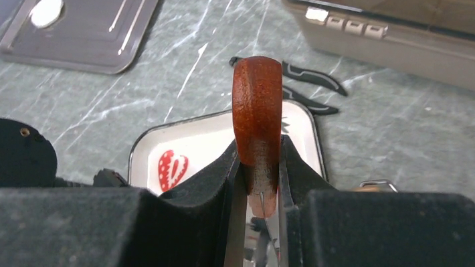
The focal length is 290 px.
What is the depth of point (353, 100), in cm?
37.6
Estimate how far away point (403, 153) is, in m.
0.338
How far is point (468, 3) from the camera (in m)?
0.227
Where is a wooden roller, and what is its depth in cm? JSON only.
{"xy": [257, 76], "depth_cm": 8.4}
